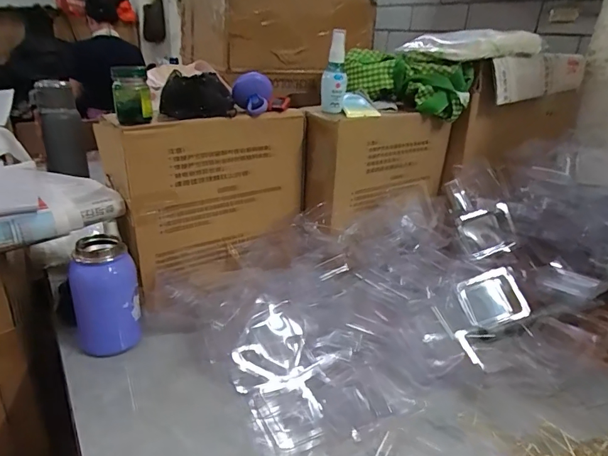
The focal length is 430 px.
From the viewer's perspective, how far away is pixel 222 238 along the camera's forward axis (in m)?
0.665

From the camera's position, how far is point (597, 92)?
912mm

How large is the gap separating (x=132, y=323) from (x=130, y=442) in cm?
15.1

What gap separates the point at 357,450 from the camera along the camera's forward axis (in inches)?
17.05

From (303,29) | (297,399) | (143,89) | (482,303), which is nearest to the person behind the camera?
(297,399)

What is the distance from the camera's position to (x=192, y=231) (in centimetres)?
63.0

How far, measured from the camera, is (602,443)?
0.452m

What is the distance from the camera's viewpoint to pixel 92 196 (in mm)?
577

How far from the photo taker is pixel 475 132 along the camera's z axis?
79.8cm

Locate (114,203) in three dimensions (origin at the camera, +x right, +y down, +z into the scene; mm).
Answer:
(-253, -32, 571)

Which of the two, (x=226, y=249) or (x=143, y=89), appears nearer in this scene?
(x=143, y=89)

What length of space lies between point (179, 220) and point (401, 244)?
34.4 centimetres

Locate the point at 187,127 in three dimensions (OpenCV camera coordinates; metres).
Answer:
(-0.153, -0.132, 0.564)

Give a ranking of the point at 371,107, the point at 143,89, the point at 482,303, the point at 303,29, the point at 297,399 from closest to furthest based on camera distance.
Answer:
the point at 297,399 < the point at 143,89 < the point at 482,303 < the point at 371,107 < the point at 303,29

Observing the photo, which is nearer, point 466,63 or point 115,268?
point 115,268

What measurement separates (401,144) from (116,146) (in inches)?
17.76

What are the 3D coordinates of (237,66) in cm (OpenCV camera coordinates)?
(-12.8, -31.0, 82.8)

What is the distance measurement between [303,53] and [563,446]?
2.468 feet

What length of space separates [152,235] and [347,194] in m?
0.306

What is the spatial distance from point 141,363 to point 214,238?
20.6cm

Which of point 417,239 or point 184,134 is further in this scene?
point 417,239

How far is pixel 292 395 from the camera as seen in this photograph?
1.597 feet

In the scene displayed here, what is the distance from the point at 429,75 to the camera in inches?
28.53
